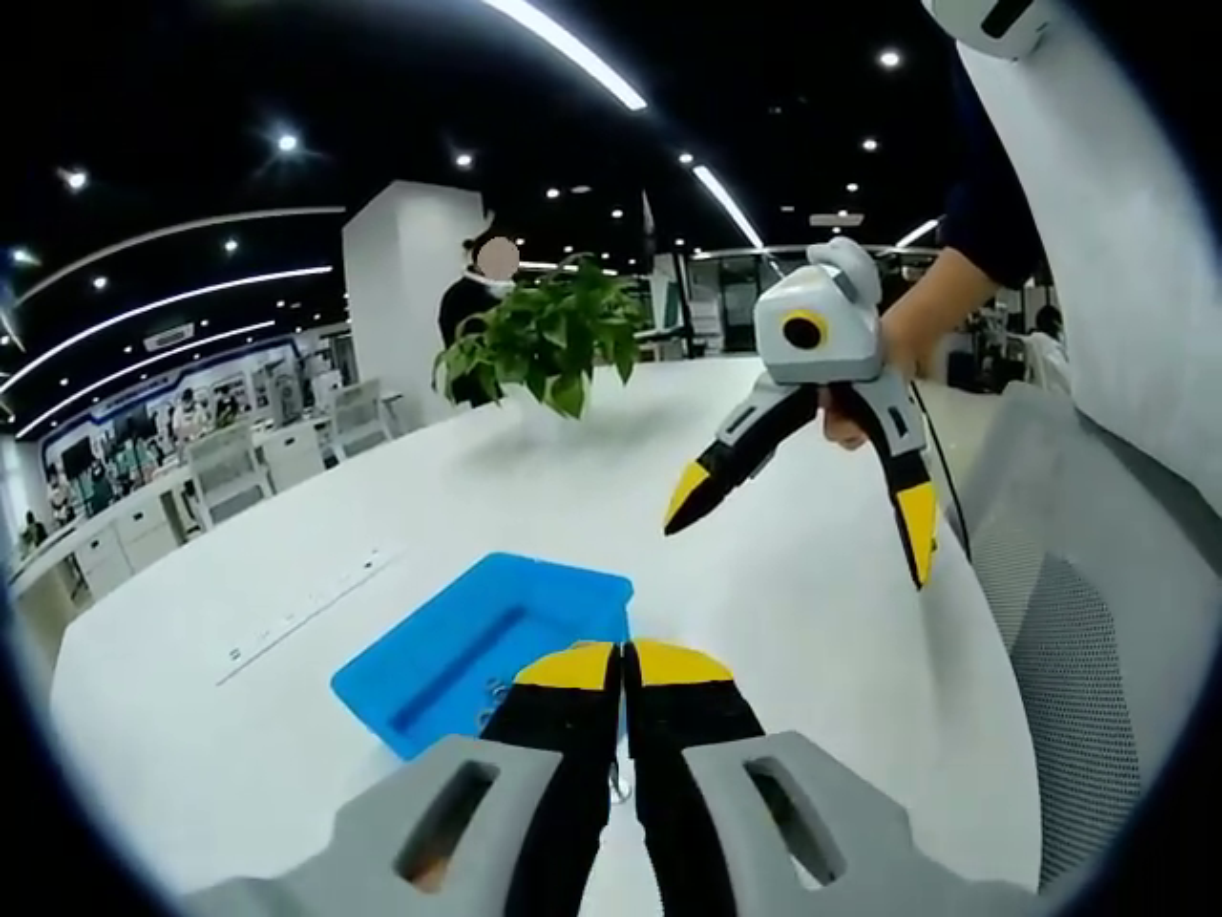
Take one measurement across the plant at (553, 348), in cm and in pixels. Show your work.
Physical span ≈ 31.7 cm
Edges: (485, 392), (633, 298)
Span in the image = √((633 - 485)² + (392 - 298)²) = 175 px
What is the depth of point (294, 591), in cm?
32.4
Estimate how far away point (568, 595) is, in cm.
26.6
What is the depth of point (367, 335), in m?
2.926
